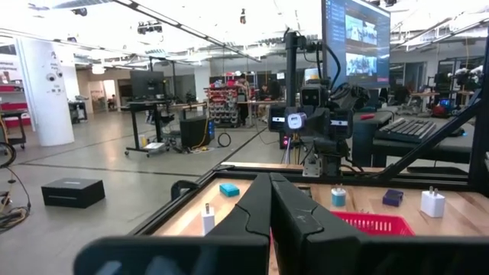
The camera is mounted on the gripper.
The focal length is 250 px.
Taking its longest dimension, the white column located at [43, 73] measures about 1.85 m.
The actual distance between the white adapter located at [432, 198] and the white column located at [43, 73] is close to 5.72 m.
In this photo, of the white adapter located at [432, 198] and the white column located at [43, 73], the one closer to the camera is the white adapter.
